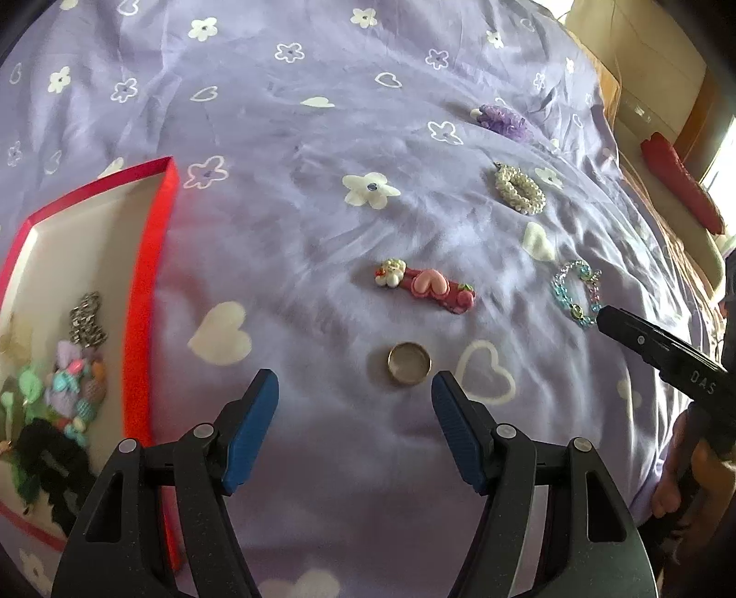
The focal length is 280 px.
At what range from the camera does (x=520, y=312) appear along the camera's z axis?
0.537 ft

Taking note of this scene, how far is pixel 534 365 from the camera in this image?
14.2 cm

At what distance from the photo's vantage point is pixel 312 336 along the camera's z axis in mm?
143

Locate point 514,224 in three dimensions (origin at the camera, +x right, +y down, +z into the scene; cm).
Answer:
(13.2, -6.5, 20.3)

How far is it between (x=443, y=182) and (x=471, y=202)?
2.8cm

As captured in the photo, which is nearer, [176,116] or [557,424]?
[557,424]

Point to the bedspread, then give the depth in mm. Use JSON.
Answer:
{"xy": [322, 138], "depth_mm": 224}

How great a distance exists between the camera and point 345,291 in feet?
0.520

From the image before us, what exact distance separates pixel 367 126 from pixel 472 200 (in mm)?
126

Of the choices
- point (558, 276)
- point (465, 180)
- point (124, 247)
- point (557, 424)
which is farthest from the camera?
point (465, 180)

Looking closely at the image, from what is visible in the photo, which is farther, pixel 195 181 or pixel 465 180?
pixel 465 180

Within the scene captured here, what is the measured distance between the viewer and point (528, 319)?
16.2 centimetres

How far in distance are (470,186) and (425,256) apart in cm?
9.9

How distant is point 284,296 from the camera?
0.153 metres

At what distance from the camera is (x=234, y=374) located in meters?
0.126

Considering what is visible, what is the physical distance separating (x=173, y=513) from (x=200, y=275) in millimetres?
136

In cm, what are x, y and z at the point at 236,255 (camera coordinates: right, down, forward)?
(-7.3, -2.9, 16.4)

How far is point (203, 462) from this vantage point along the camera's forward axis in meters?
0.059

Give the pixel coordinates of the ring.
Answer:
[408,362]
